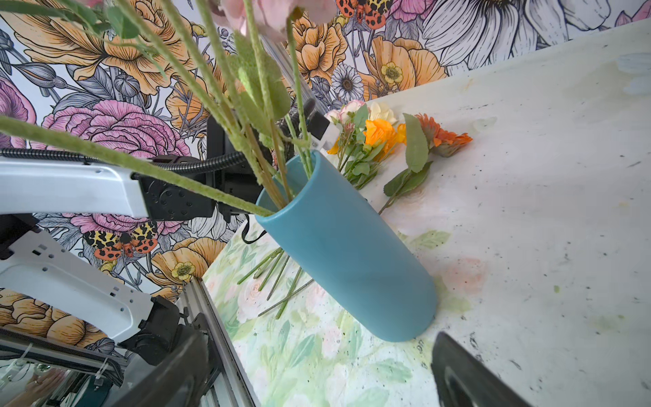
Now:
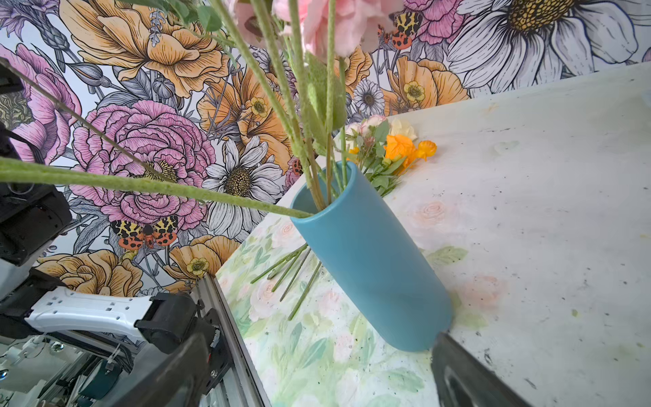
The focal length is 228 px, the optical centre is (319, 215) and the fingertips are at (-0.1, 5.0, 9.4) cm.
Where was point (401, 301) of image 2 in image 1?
[383, 290]
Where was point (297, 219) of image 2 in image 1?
[262, 218]
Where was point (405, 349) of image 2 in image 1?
[392, 339]
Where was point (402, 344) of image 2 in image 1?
[388, 334]
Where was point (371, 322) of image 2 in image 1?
[355, 314]
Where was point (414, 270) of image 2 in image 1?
[393, 260]
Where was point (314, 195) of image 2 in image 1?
[269, 191]
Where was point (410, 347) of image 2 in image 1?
[397, 337]
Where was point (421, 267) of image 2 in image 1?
[402, 254]
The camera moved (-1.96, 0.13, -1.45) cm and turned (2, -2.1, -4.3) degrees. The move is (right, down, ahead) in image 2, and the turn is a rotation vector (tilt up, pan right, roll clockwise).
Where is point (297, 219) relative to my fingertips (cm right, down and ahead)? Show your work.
Same point in image 1: (262, 218)
Lens distortion: small
Corrected for the turn = (262, 218) rotated by (-2, 2.1, 4.3) degrees = (270, 222)
Shift in x = 270 - 297 = -27 px
Pixels from centre = 270 - 319 = -49 px
Depth = (focal length * move right - pixels from centre * move ahead) / shift = (228 * (-1.96) - (-49) * (-1.45)) / (-27) = (-446.88 - 71.05) / (-27) = -517.93 / (-27) = 19.2 cm
Right of the camera = (x - centre x) * depth / focal length = (297 - 319) * 19.2 / 228 = -1.9 cm
Down from the camera = (y - centre y) * depth / focal length = (219 - 215) * 19.2 / 228 = 0.3 cm
Offset = (right, down, depth) - fingertips = (-1.9, 0.3, 19.2) - (-0.1, 5.0, 9.4) = (-1.8, -4.7, 9.8) cm
If I closed now, would that point be between the fingertips? no
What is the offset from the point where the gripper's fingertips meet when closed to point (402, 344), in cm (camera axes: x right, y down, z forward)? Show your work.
Same point in image 1: (388, 334)
Lens distortion: small
Corrected for the turn = (388, 334) rotated by (-2, 2.1, 4.3) degrees = (389, 351)
Shift in x = 389 - 402 = -13 px
Pixels from centre = 389 - 319 = 70 px
Depth = (focal length * move right - pixels from centre * move ahead) / shift = (228 * (-1.96) - 70 * (-1.45)) / (-13) = (-446.88 - (-101.5)) / (-13) = -345.38 / (-13) = 26.6 cm
Right of the camera ~ 9.7 cm
Down from the camera ~ 14.1 cm
Offset = (right, down, depth) - fingertips = (9.7, 14.1, 26.6) - (-0.1, 5.0, 9.4) = (9.8, 9.1, 17.2) cm
If I closed now, would that point be between the fingertips? no
